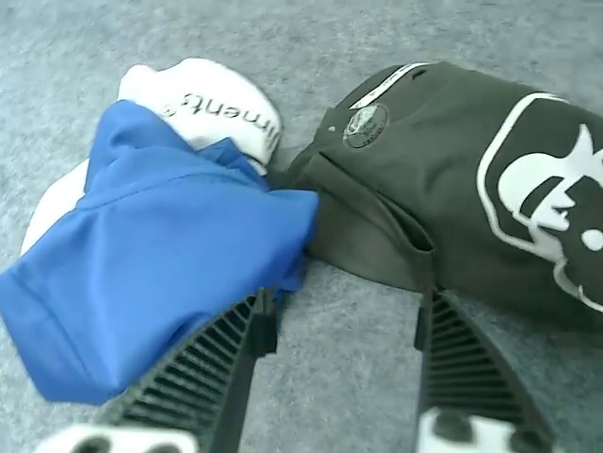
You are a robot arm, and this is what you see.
Operator: Determine whether the spot at pixel (79, 292) is located at a distance greater than 100 millimetres from the camera. Return a boolean.
Robot: true
Operator: Can you tell if the blue shirt at (159, 255) is more than 100 millimetres away from the camera? Return a boolean.
Robot: true
Operator: Depth of the spot at pixel (331, 166) from the viewer?
Robot: It's about 260 millimetres away.
Operator: I need the actual distance from the blue shirt at (159, 255) to the white shirt at (212, 99), not the on-screen one.
Robot: About 155 millimetres.
